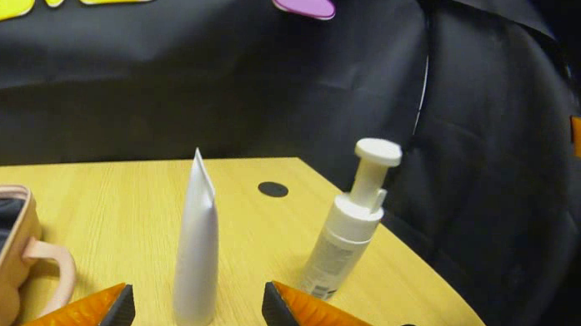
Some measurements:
Between the spot at pixel [153, 52] and the spot at pixel [387, 204], the one lying at greater depth is the spot at pixel [387, 204].
The camera is separated from the spot at pixel [303, 305] by 0.113 metres.
From the look of it, the spot at pixel [269, 84] is 0.503 metres from the camera.
From the viewpoint of this photo, the spot at pixel [77, 189] is 0.309 metres away.
The scene depth at the spot at pixel [91, 52] is 0.306 metres.
In this image, the depth of the spot at pixel [411, 153] is roughly 0.747 metres.
